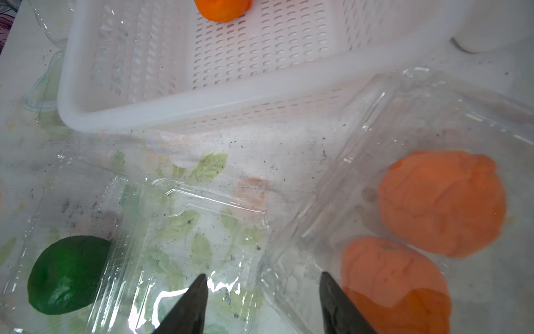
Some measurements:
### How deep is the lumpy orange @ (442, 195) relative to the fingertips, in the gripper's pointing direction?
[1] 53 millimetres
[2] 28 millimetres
2

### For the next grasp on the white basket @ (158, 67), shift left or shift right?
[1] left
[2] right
1

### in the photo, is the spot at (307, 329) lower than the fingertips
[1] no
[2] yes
2

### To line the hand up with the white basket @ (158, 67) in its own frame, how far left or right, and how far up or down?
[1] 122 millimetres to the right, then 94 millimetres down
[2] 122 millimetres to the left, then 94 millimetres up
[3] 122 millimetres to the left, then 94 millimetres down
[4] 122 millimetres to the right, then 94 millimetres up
2

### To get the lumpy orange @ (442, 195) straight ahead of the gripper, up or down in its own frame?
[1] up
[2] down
1

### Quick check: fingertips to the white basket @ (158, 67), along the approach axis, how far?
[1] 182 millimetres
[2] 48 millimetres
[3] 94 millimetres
1

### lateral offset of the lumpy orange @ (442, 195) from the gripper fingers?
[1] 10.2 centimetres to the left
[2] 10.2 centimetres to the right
2

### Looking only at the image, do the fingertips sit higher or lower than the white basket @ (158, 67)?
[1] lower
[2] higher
1

